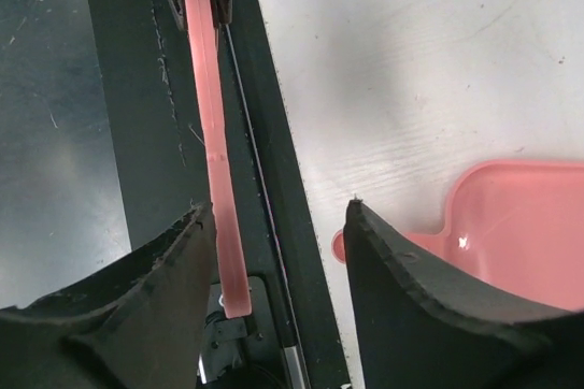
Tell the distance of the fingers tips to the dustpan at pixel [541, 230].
The dustpan at pixel [541, 230] sits 270 mm from the gripper's fingertips.
